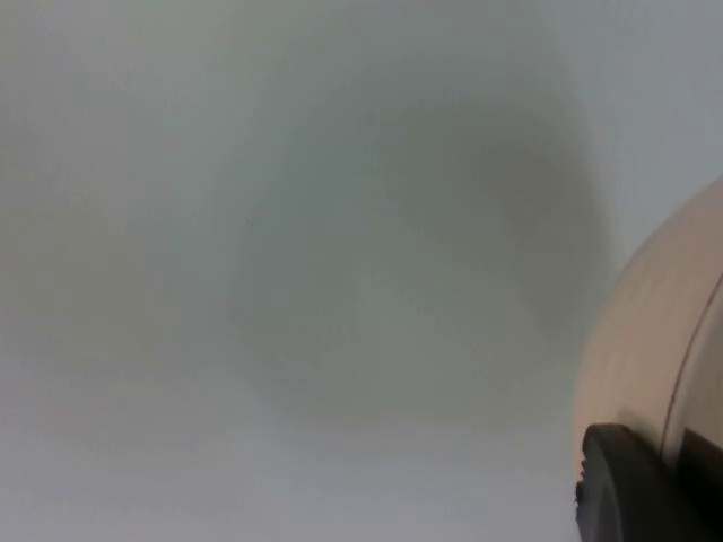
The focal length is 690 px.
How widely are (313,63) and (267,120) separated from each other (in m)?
0.025

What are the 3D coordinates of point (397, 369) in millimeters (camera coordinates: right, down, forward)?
(11, 31, 245)

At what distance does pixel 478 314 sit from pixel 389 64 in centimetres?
9.4

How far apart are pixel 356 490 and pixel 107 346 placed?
0.097 m

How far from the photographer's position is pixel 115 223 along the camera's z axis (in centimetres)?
21.7

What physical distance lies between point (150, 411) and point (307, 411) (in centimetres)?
5.1

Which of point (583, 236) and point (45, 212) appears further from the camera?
point (583, 236)

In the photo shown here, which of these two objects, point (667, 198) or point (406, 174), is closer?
point (406, 174)

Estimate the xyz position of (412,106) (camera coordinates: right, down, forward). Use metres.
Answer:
(0.017, -0.062, 0.245)

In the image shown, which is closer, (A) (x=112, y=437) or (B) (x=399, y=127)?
(A) (x=112, y=437)

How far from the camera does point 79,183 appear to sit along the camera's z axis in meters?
0.214

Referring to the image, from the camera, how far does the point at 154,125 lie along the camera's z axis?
0.722 feet

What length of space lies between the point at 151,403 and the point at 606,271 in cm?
17.3

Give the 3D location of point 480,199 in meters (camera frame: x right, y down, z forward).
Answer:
(0.042, -0.031, 0.251)

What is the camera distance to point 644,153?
0.896ft

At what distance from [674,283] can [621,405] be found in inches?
0.81

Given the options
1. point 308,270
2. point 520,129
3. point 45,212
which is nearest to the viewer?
point 45,212

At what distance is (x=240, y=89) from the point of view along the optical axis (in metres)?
0.227

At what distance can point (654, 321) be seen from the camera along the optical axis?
10.8 cm

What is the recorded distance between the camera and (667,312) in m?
0.106

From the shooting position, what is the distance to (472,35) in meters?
0.251

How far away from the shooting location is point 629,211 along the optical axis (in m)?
0.272

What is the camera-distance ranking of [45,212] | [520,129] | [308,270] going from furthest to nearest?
[520,129]
[308,270]
[45,212]
